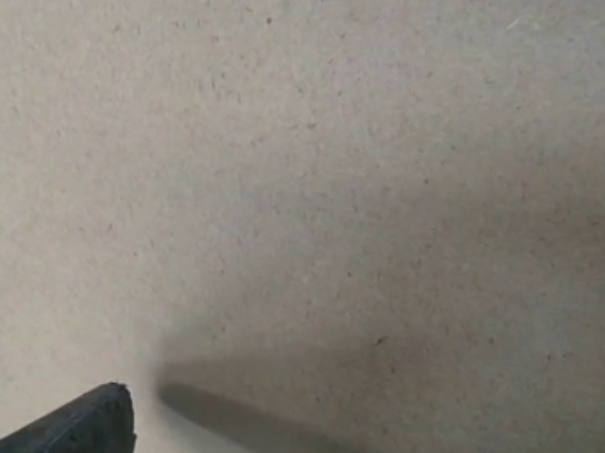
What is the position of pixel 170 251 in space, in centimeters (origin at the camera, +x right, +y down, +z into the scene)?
(-2.8, 0.6, 16.7)

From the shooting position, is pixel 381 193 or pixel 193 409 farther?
pixel 193 409

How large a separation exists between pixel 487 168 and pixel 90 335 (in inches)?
4.29

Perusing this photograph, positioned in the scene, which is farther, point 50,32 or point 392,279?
point 50,32

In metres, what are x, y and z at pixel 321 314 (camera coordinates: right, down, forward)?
(0.004, 0.017, 0.150)

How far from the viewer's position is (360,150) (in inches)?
5.40

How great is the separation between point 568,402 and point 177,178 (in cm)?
8.8

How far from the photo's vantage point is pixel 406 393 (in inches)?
5.69

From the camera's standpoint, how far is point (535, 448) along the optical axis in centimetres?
13.3

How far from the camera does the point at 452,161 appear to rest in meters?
0.13

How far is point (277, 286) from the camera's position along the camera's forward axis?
6.06 inches

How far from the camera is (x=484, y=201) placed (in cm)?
12.8

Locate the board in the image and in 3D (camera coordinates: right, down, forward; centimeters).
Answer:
(198, 101), at (-2.0, -2.4, 15.3)

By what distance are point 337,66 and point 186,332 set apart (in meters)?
0.07

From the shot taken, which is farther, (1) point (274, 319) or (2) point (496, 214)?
(1) point (274, 319)

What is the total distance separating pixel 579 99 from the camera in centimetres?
11.6

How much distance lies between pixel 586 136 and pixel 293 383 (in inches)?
3.04

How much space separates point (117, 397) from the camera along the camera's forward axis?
13.9 cm
